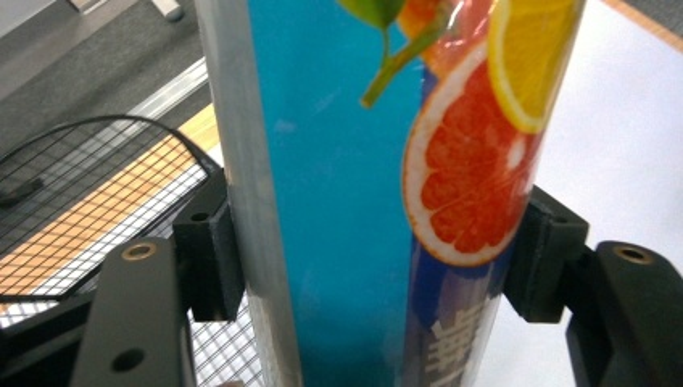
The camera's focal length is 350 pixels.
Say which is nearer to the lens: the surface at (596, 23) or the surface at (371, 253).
the surface at (371, 253)
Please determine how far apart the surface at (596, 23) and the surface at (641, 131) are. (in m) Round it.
0.14 meters
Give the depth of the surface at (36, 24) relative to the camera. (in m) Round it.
1.31 meters
